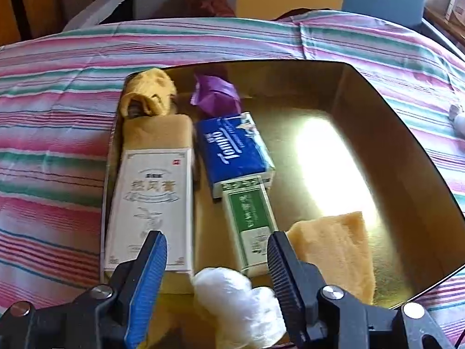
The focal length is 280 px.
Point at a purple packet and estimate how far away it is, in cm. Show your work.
Location: (218, 99)
Opposite edges: (193, 93), (240, 101)
Size in the image = √((240 - 193)² + (101 - 93)²) = 48 px
Actual size ≈ 4.8 cm
Distance from the camera = focal length × actual size / size in the image = 280 × 4.8 / 48 = 28.0 cm
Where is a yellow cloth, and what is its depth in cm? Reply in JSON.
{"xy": [152, 86], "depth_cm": 26.1}
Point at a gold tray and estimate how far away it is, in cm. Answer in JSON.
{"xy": [344, 153], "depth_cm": 28.9}
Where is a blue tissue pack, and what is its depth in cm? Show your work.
Location: (234, 151)
Opposite edges: (204, 162), (265, 146)
Size in the image = √((265 - 204)² + (162 - 146)²) = 63 px
Actual size ≈ 5.4 cm
Distance from the camera = focal length × actual size / size in the image = 280 × 5.4 / 63 = 24.0 cm
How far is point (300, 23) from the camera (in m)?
0.489
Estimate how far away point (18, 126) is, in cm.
31.6
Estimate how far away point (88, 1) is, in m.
1.118
